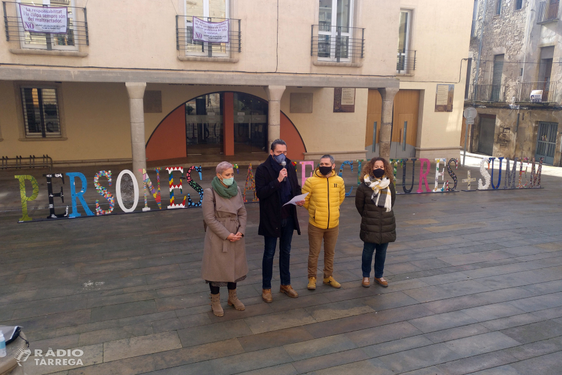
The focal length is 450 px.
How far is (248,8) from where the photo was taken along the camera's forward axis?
12.1m

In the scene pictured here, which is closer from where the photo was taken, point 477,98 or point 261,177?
point 261,177

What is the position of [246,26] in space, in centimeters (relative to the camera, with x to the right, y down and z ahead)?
(-92, -435, 1214)

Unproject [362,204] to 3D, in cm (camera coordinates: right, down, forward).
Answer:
(109, 23, 604)

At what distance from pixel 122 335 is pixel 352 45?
445 inches

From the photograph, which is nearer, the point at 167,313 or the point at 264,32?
the point at 167,313

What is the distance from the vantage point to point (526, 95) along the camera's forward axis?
2381 centimetres

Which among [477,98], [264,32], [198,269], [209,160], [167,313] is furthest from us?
[477,98]

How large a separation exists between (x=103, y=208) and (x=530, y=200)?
1131cm

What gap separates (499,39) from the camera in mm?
25625

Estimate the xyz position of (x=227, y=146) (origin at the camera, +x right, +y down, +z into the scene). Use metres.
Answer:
(-2.19, -1.67, 18.36)

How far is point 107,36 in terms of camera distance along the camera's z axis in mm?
10914

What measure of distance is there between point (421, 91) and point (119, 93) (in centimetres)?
1276

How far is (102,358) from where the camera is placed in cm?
442

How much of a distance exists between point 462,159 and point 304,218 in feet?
52.8

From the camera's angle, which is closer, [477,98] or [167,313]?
[167,313]

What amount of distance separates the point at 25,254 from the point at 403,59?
16.8m

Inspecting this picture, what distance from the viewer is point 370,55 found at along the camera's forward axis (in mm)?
13734

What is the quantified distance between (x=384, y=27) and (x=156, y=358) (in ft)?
40.1

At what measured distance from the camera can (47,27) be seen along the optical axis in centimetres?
1057

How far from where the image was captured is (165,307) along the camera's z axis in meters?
5.52

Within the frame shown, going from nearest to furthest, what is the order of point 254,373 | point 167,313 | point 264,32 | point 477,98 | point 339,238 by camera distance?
point 254,373 → point 167,313 → point 339,238 → point 264,32 → point 477,98

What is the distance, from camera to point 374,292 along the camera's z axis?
6086 millimetres
